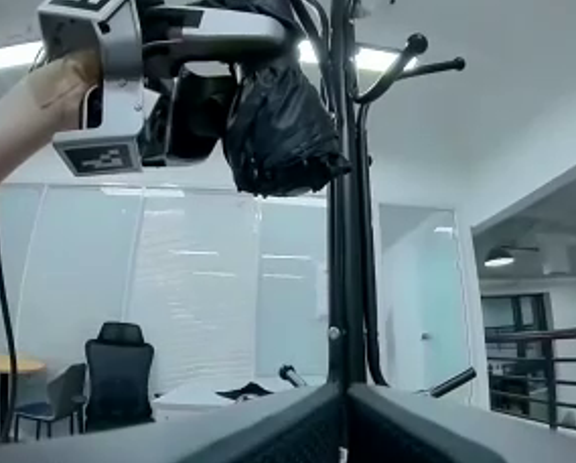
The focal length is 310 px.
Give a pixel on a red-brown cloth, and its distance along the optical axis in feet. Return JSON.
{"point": null, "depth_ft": null}
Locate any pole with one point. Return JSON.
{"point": [339, 222]}
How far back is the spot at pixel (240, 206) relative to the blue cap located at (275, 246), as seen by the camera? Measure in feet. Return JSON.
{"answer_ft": null}
